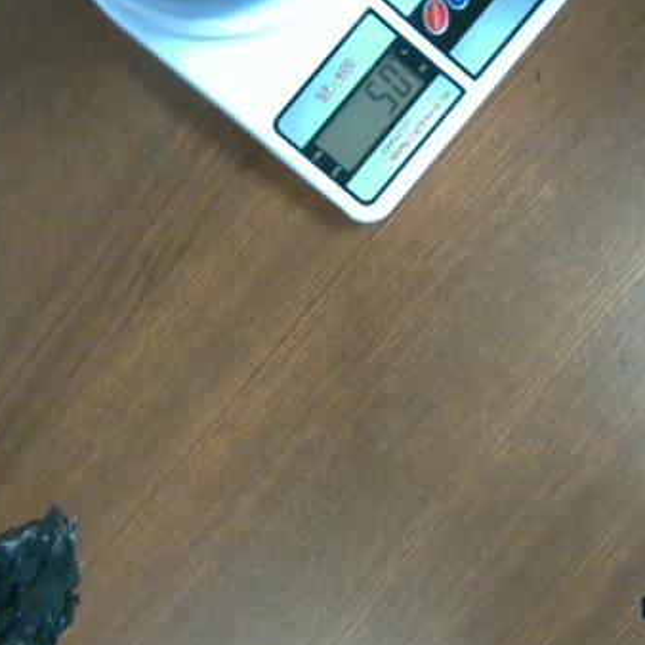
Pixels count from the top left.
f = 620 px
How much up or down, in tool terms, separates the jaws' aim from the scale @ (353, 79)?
up 5.6 centimetres
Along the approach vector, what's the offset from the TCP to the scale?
approx. 22.2 centimetres
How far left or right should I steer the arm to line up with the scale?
left 0.8 centimetres
